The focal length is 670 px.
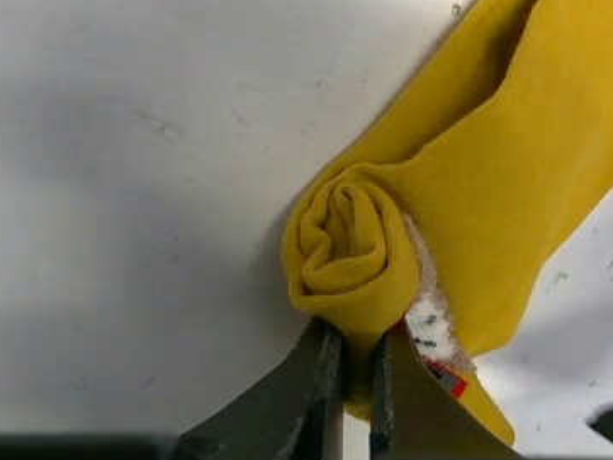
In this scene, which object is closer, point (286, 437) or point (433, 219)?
point (286, 437)

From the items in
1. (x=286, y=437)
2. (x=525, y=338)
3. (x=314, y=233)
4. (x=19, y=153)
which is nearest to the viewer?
(x=286, y=437)

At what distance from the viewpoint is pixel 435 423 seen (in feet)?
0.270

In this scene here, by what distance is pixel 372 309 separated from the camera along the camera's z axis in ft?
0.443

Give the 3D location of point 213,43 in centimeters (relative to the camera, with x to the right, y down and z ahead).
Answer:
(-1.8, -3.6, 13.2)

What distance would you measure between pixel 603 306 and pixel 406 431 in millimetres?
185

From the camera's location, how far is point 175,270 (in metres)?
0.144

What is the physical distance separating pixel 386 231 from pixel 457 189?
0.078ft

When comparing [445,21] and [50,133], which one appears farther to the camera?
[445,21]

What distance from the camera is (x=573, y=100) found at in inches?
6.92

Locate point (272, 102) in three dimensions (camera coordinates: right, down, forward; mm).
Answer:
(-7, -27, 142)

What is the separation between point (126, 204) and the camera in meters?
0.134

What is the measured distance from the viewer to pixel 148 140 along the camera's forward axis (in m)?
0.132

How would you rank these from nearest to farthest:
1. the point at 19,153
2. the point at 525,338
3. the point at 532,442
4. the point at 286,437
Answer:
the point at 286,437, the point at 19,153, the point at 525,338, the point at 532,442

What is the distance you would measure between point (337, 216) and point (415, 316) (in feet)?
0.095

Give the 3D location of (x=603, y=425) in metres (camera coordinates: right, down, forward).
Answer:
(0.074, 0.049, 0.157)

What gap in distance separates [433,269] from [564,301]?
9.2 centimetres

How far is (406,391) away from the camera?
9.5cm

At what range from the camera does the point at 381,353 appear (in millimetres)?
117

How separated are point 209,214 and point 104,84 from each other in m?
0.034

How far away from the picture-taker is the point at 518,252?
17.1 centimetres

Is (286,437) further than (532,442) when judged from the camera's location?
No

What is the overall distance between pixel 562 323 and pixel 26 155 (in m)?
0.180
